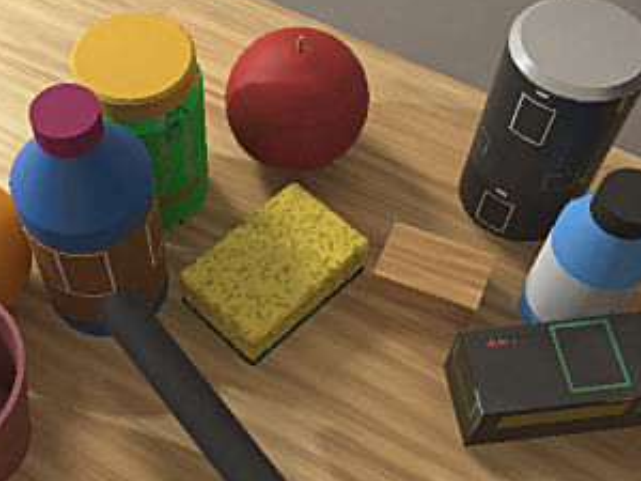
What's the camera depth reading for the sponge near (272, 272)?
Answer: About 18.4 in.
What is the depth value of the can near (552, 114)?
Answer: It's 17.1 in away.
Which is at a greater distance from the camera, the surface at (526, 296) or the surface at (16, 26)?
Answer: The surface at (16, 26).
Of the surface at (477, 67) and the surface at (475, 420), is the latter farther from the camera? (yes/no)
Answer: No
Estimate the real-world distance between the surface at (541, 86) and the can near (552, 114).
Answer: approx 0.6 in
